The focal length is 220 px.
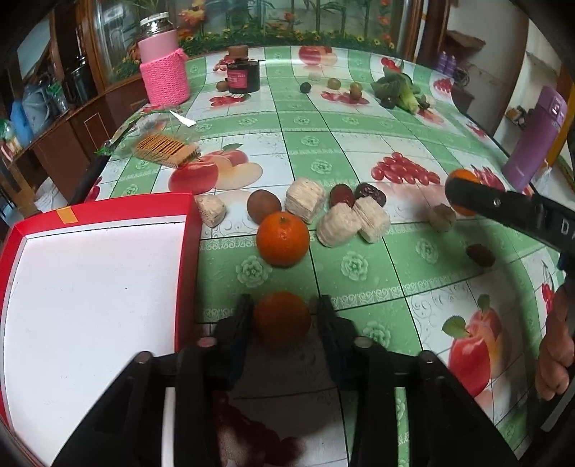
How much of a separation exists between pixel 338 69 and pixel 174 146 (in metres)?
0.424

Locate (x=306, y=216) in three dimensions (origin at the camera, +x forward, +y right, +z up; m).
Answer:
(0.148, 0.014, 0.018)

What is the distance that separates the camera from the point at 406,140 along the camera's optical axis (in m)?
0.242

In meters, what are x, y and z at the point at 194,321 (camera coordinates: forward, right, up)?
(0.118, -0.054, -0.047)

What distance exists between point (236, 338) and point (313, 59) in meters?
0.547

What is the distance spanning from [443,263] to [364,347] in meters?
0.122

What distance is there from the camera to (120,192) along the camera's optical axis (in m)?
0.182

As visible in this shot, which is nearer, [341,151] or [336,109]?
[341,151]

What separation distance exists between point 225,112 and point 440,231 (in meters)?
0.301

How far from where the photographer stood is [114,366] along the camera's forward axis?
0.089 m

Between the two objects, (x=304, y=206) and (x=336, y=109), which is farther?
(x=336, y=109)

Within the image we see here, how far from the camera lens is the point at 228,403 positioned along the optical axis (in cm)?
9.3

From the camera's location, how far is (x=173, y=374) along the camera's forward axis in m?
0.065

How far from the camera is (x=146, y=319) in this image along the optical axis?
0.111 m

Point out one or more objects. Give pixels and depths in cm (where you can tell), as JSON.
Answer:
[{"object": "purple flask", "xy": [536, 144]}, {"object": "brown kiwi", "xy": [264, 206], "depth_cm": 14.4}, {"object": "white floor", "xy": [90, 287]}, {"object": "biscuit pack", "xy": [165, 147], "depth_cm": 20.0}, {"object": "pink knit-covered jar", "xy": [164, 68]}, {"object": "dark jar", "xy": [243, 74], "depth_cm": 28.2}]

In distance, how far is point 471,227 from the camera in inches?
6.55

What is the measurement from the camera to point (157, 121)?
0.263 meters

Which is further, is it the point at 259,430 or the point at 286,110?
the point at 286,110
